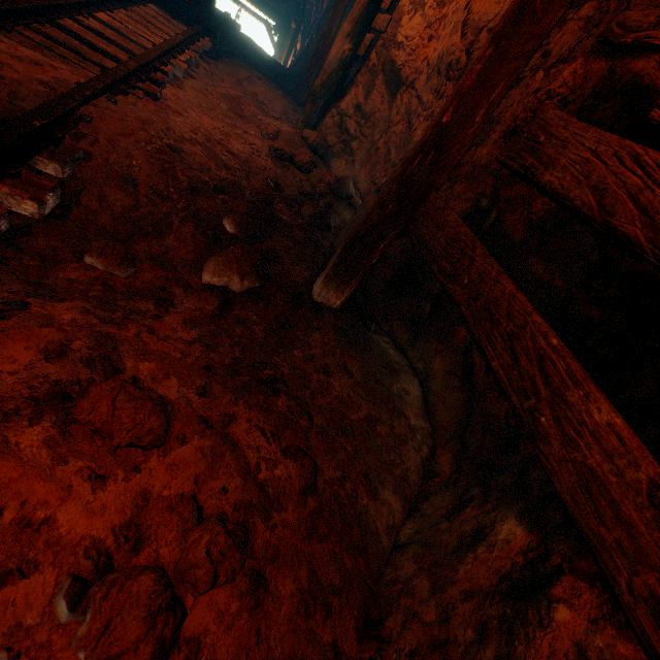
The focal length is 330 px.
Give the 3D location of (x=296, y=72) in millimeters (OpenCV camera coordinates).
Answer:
(-920, -7066, 9062)

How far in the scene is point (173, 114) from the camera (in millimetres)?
2895

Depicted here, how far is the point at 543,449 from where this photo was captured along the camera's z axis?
3.20 ft

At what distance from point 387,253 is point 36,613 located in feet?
8.38

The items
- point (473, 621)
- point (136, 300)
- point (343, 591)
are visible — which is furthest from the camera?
point (136, 300)

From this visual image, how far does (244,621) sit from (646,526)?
111 centimetres

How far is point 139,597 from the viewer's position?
83 cm

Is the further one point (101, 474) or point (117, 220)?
point (117, 220)

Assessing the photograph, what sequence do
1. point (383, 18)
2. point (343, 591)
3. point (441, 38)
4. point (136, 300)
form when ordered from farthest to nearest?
point (383, 18)
point (441, 38)
point (136, 300)
point (343, 591)

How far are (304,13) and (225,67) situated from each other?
9.70 m

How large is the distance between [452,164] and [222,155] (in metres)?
2.08

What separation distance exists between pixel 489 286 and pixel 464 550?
1.00 metres

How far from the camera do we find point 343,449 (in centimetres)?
163

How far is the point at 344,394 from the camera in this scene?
1970 mm

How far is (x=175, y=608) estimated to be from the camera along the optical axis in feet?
2.89

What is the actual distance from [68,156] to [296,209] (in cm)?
195

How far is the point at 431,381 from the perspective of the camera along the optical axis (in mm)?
2221

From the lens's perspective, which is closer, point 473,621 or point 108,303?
point 473,621

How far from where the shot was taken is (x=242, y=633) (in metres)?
1.01

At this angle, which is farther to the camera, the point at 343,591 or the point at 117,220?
the point at 117,220

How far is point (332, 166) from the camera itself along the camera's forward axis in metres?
4.84

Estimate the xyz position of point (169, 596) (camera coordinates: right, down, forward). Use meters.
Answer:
(-0.43, 0.71, 0.88)

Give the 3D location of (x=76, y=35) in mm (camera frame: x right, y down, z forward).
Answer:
(-2156, -2508, 2811)
